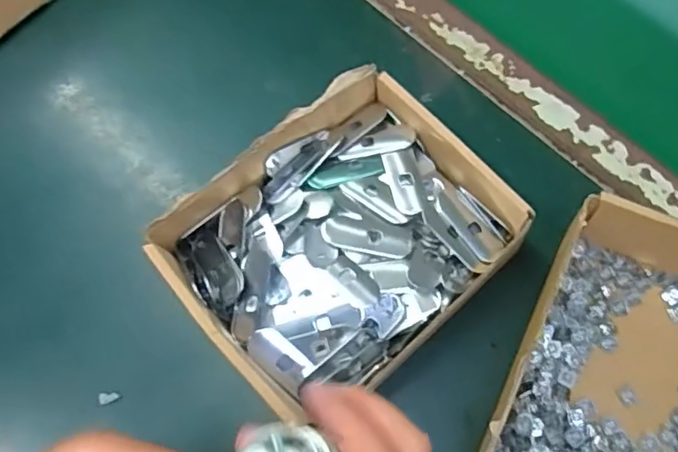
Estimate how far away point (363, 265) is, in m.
0.31
